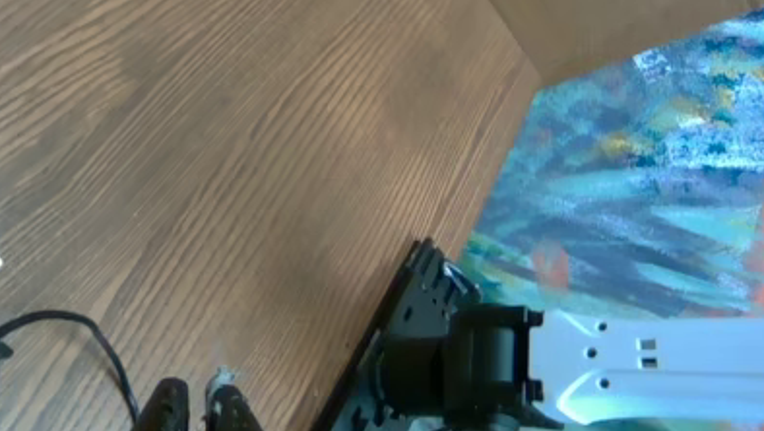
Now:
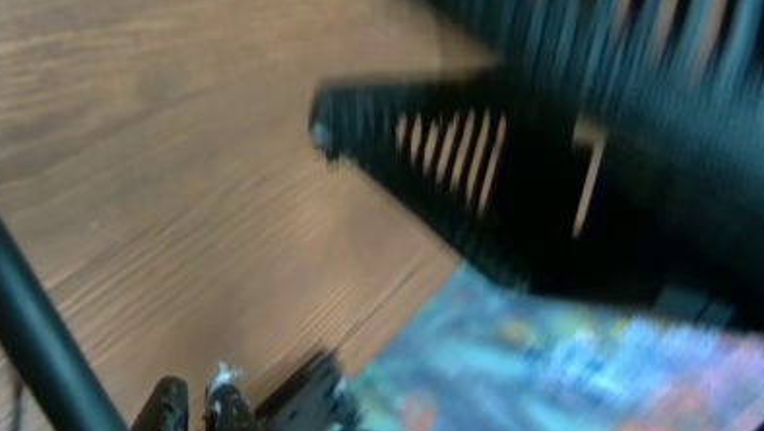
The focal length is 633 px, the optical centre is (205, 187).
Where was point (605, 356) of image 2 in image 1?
[723, 134]
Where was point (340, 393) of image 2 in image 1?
[448, 278]
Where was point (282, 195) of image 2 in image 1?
[311, 111]
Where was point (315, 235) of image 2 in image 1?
[362, 136]
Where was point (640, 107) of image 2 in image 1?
moved
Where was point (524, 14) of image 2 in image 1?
moved
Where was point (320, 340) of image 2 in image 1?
[410, 234]
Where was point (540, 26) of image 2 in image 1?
moved
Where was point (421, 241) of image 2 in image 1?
[478, 97]
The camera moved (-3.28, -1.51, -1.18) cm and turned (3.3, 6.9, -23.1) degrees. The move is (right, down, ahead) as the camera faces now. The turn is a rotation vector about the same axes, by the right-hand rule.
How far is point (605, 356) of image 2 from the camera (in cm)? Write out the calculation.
Match in image 1: (723, 134)
Lens distortion: too large to triangulate
Estimated depth ≈ 88.0 cm
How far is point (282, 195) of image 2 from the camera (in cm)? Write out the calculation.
Match in image 1: (311, 111)
Lens distortion: small
Without the rotation = (311, 111) rotated by (-3.3, -6.9, 23.1) degrees = (249, 179)
Shift in x = 249 - 282 = -33 px
Pixels from centre = 249 - 205 = 44 px
Depth = (focal length × move right - pixels from centre × move ahead) / shift = (633 × (-3.28) - 44 × (-1.18)) / (-33) = (-2076.24 - (-51.92)) / (-33) = -2024.32 / (-33) = 61.3 cm
